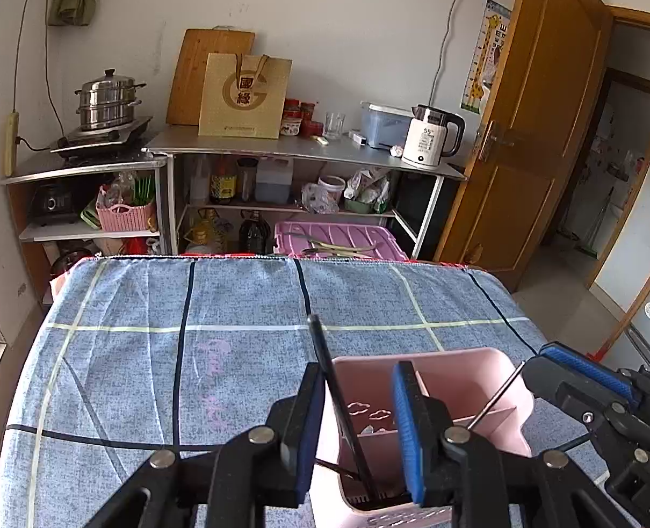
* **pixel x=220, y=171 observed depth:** 132.4 cm.
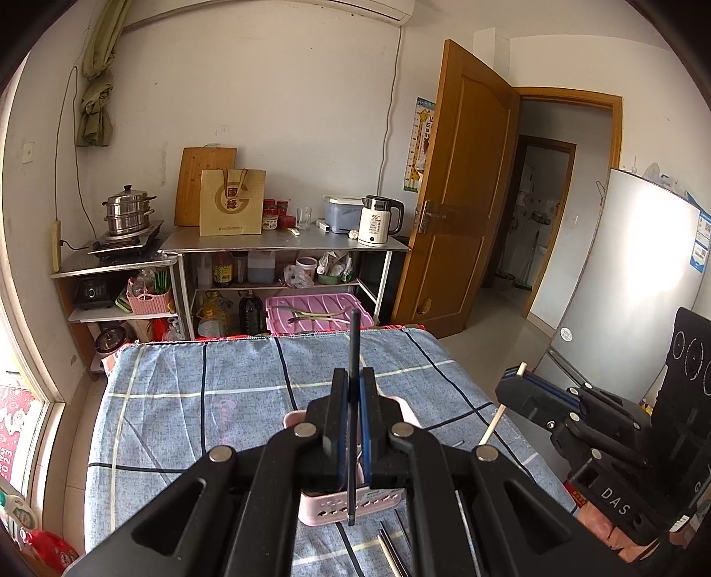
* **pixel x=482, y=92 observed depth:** 107.1 cm.
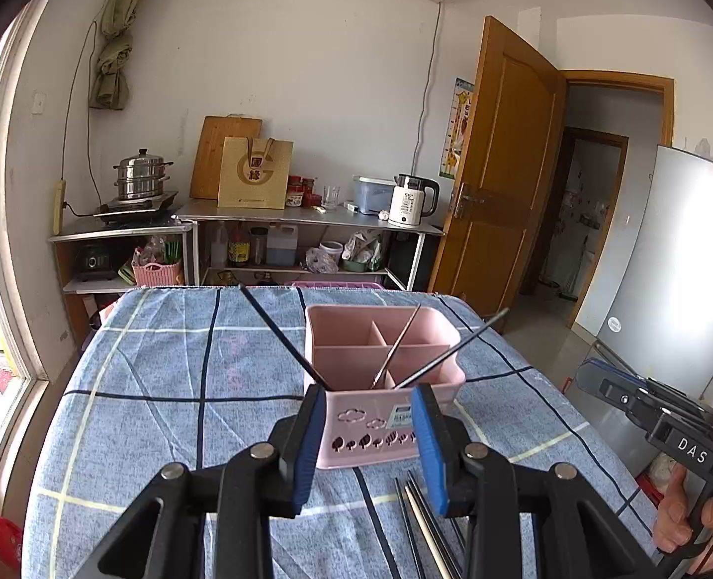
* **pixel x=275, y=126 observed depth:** 138.5 cm.
